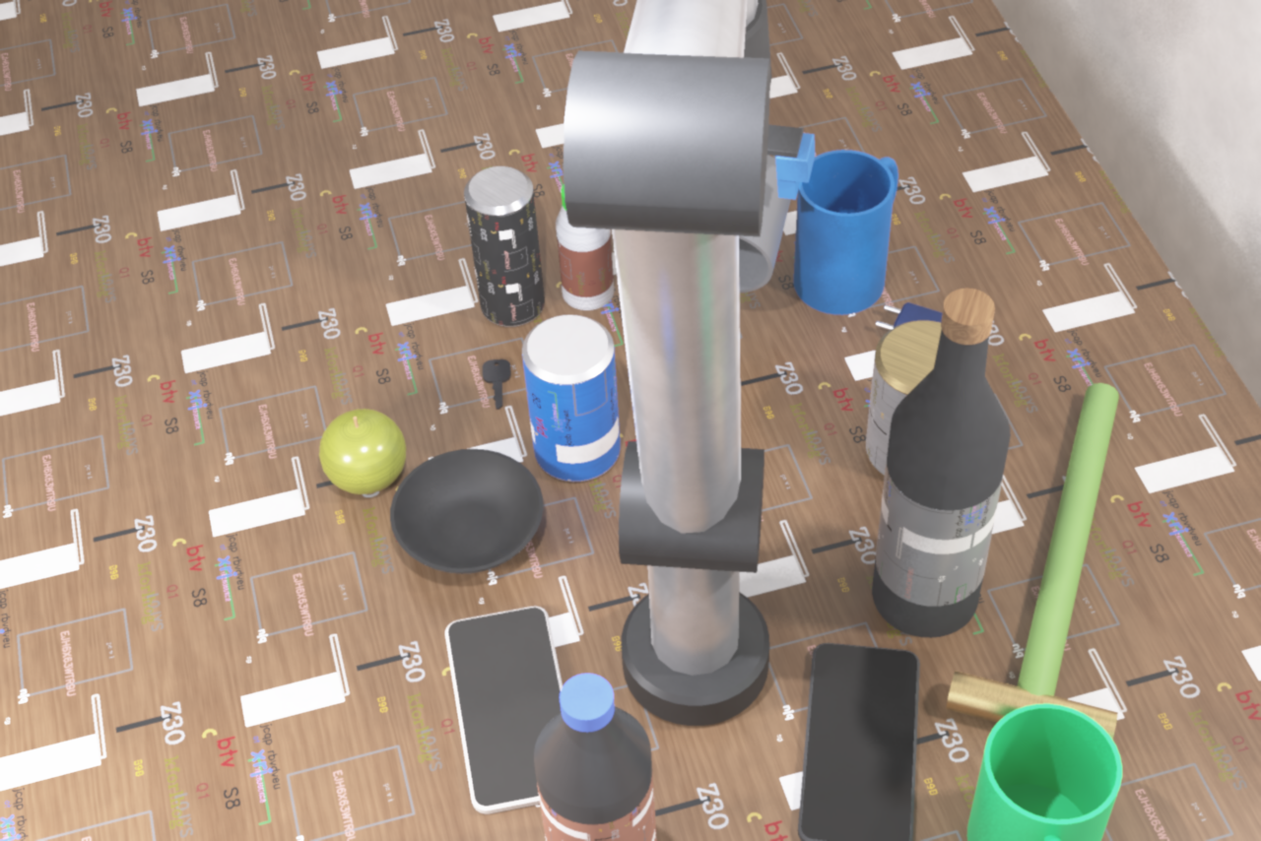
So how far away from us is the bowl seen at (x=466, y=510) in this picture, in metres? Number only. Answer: 1.39
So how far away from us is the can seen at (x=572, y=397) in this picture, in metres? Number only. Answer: 1.33
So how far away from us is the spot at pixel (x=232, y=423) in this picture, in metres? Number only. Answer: 1.46
